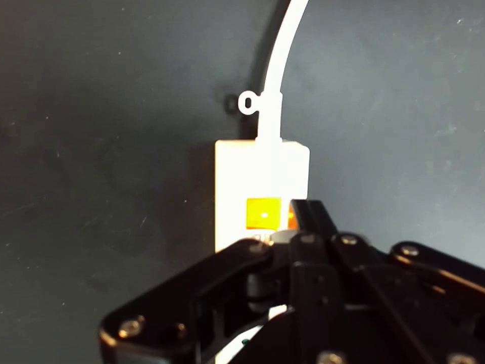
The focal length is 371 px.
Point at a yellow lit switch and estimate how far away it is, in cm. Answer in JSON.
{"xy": [264, 213], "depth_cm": 21.0}
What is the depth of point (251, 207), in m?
0.210
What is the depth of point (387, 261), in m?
0.120
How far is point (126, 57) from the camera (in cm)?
21.8
